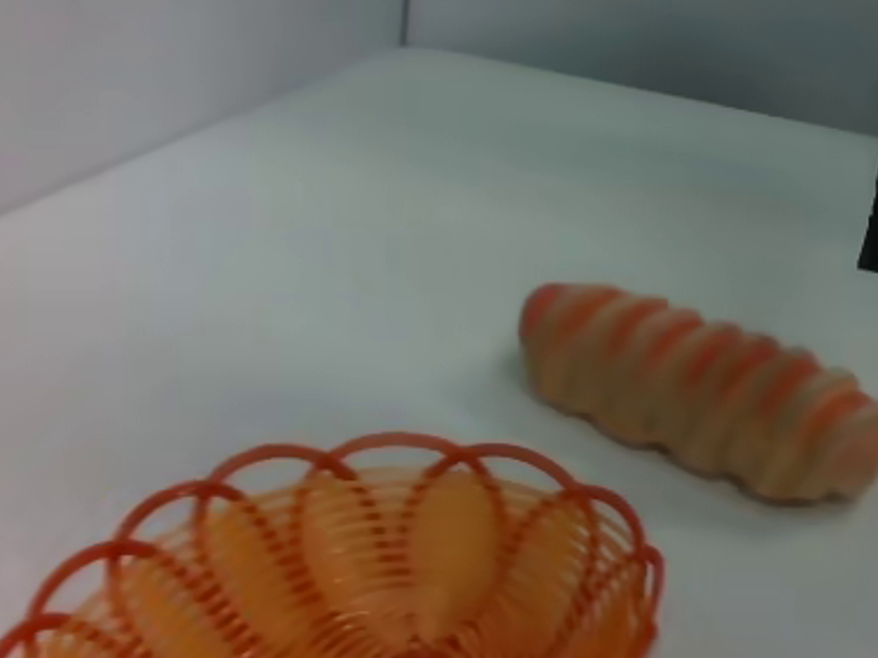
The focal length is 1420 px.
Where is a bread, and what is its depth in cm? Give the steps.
Location: (711, 395)
Edge pixels: (674, 461), (728, 322)
Size in the image = √((728 - 674)² + (461 - 322)²) = 149 px
Actual size ≈ 5.2 cm
Depth = focal length × actual size / size in the image = 1420 × 5.2 / 149 = 49.6 cm
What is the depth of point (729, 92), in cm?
91.3
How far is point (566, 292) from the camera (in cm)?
51.0
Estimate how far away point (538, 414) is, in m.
0.504
